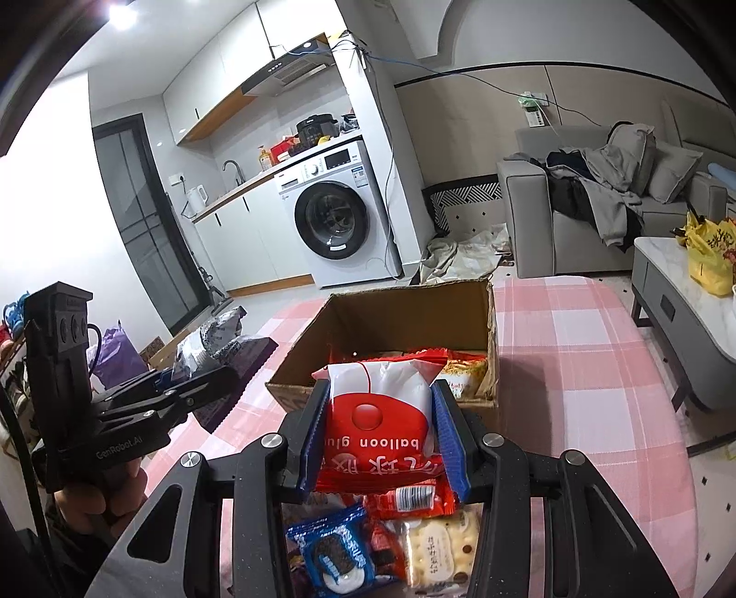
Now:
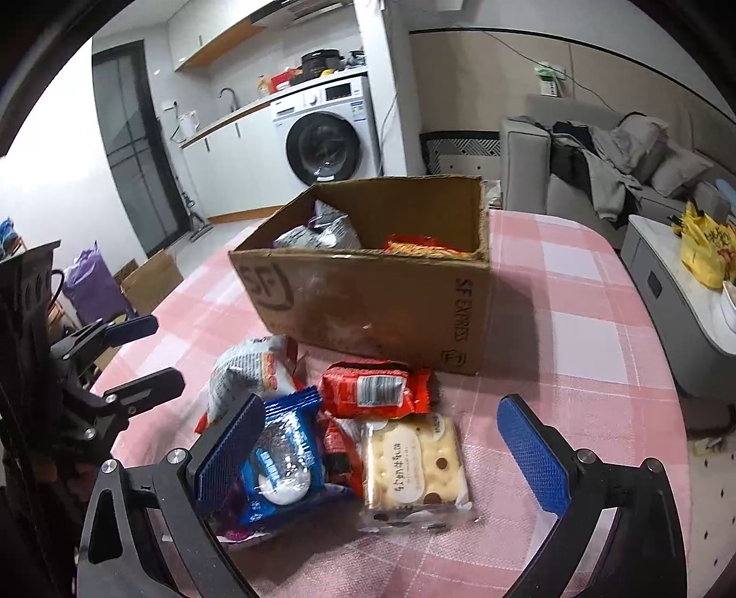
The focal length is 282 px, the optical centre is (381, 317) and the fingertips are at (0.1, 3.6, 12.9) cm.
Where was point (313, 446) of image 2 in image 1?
[363, 550]
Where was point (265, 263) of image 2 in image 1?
[302, 398]
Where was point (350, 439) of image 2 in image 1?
[392, 535]
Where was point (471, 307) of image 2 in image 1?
[484, 428]
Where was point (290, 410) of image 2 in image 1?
[342, 523]
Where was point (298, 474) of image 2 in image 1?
[354, 571]
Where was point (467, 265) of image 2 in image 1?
[476, 405]
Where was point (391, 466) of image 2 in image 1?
[427, 554]
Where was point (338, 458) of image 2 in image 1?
[384, 554]
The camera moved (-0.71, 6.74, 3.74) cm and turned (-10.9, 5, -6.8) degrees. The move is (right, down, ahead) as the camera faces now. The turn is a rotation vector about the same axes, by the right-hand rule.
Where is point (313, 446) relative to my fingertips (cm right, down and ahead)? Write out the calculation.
Match in image 1: (363, 550)
Lens distortion: too large to triangulate
Depth by eye ≈ 16.3 cm
Right of the camera ≈ -4.3 cm
Down from the camera ≈ 8.2 cm
From the fingertips = (right, down, depth) - fingertips = (-4.3, 8.2, 16.3) - (0.1, 3.6, 12.9) = (-4.4, 4.6, 3.4) cm
Is that point where the fingertips would close? no
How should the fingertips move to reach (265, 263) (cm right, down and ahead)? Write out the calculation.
Match in image 1: (302, 398)
Lens distortion: too large to triangulate
Depth by eye ≈ 23.7 cm
Right of the camera ≈ -10.5 cm
Down from the camera ≈ -4.9 cm
From the fingertips = (right, down, depth) - fingertips = (-10.5, -4.9, 23.7) - (0.1, 3.6, 12.9) = (-10.6, -8.5, 10.8) cm
Is that point where the fingertips would close? no
